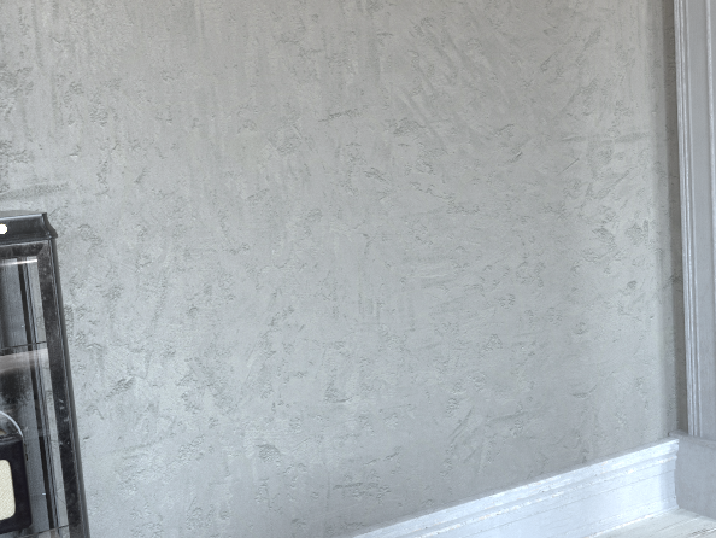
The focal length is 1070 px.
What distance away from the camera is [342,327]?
3.44 metres

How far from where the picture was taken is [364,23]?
3404 mm

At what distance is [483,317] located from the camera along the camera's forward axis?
12.2 feet

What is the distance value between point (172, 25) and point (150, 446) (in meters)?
1.22

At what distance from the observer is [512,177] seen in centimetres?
375

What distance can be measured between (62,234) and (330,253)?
850 mm

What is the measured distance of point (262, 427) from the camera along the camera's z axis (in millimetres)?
3321

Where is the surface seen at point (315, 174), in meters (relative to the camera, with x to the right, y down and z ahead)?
(-0.13, -0.30, 3.35)

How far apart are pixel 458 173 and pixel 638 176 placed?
0.85 metres

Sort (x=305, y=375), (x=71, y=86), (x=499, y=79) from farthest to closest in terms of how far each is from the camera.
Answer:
(x=499, y=79), (x=305, y=375), (x=71, y=86)

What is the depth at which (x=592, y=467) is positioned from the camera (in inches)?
157

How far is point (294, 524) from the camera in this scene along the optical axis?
11.2 feet

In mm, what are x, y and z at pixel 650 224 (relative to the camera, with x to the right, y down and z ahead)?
(1133, -170, 4113)

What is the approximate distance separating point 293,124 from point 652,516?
7.09 ft

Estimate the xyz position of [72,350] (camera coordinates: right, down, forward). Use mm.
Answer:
(-797, 228, 3003)

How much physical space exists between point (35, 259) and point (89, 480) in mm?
961

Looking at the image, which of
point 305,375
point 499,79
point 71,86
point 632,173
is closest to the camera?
point 71,86

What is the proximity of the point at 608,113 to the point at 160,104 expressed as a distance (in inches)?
68.4

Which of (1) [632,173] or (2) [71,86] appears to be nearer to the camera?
(2) [71,86]

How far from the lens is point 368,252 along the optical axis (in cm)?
347

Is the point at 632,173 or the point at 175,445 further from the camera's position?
the point at 632,173

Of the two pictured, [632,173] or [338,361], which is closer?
[338,361]

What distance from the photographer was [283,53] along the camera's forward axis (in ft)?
10.7
